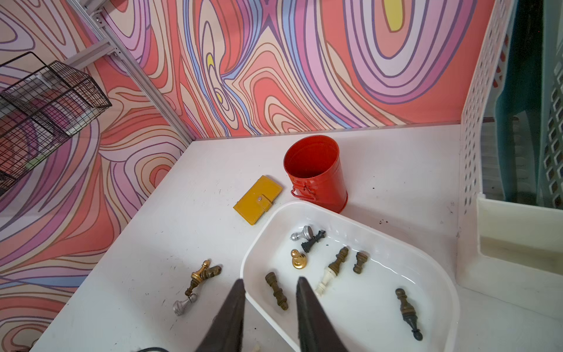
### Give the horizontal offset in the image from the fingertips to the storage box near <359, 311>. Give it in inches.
right by 4.7 in

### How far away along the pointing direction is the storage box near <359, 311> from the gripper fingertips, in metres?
around 0.104 m

